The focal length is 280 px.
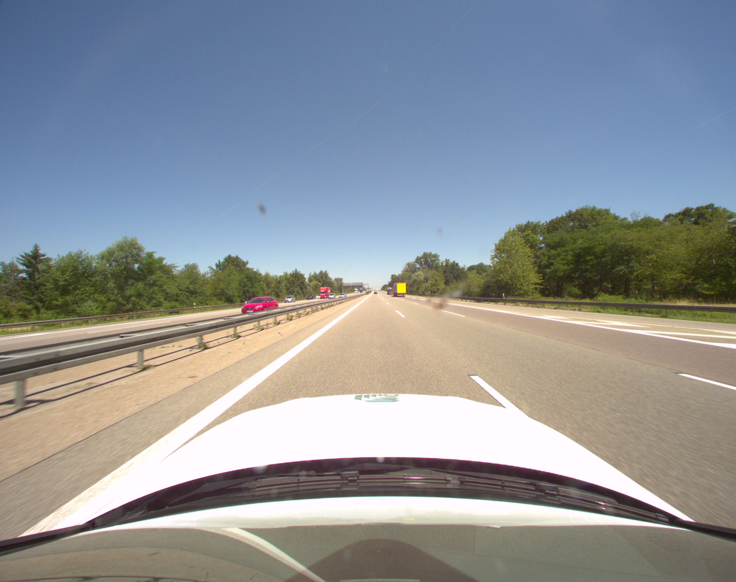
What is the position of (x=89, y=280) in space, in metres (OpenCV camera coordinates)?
(-30.93, -1.00, 30.08)

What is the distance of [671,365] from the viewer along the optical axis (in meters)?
5.49

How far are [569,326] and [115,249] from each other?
146 feet

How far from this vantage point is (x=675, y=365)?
5455 mm

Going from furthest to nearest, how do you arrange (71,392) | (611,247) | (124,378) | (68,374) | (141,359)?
1. (611,247)
2. (141,359)
3. (68,374)
4. (124,378)
5. (71,392)

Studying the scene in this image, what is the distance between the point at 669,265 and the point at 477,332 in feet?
131

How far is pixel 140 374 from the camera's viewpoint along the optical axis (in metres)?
5.50

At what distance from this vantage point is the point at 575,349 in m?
7.11

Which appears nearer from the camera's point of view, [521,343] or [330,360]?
[330,360]

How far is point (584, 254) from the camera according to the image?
42.8m

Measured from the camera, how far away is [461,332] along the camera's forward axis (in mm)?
10166

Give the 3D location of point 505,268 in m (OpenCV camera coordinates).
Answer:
(17.33, -2.66, 36.00)

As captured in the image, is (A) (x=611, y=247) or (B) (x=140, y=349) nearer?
(B) (x=140, y=349)

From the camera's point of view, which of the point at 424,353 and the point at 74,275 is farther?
the point at 74,275

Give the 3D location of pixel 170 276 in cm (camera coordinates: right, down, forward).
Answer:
(-5762, -368, 7818)

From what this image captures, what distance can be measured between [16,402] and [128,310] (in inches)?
1507

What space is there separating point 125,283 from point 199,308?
8495mm

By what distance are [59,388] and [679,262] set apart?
52.8 metres

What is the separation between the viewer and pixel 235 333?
11093 mm

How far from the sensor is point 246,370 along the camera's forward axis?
540 cm

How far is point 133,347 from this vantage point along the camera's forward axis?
5.28m

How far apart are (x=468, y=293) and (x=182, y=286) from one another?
7608cm

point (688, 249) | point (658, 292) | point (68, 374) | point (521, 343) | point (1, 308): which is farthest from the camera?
point (1, 308)
